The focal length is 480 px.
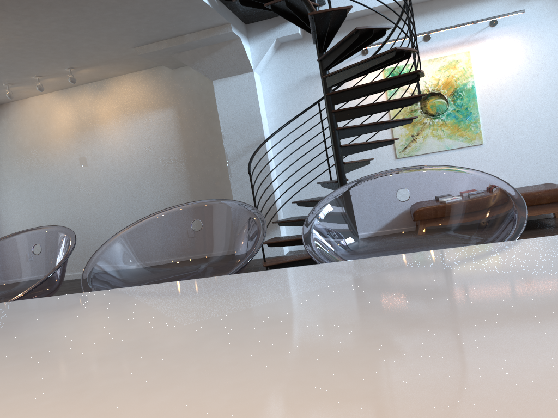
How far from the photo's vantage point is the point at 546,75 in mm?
5992

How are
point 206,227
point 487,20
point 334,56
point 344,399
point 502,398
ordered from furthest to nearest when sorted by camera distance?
point 487,20 > point 334,56 > point 206,227 > point 344,399 > point 502,398

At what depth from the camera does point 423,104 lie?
250 inches

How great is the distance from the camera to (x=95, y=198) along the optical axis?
761 cm

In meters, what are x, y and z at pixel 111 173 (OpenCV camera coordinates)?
(-2.60, -0.55, 7.50)

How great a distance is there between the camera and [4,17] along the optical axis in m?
4.58

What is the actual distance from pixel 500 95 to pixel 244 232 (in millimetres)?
5719

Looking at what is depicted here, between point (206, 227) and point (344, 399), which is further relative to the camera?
point (206, 227)

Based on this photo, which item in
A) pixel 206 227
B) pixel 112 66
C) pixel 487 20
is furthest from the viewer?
pixel 112 66

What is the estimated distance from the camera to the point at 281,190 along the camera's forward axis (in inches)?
272

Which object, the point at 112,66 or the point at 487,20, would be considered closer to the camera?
the point at 487,20

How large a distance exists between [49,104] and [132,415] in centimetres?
823

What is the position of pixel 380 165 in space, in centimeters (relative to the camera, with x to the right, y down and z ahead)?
(138, -59, 656)

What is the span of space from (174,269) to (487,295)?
3.64ft

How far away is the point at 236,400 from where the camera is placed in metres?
0.41

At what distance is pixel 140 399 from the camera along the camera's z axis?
449 mm

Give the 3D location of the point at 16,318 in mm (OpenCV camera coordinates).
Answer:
(-506, 211, 930)

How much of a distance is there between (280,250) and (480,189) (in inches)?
216

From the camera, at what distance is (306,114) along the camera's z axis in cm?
672

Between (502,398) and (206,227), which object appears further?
(206,227)

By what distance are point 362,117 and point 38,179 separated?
5230 mm

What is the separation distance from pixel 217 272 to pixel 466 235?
0.71m

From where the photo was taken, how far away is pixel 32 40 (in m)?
5.29
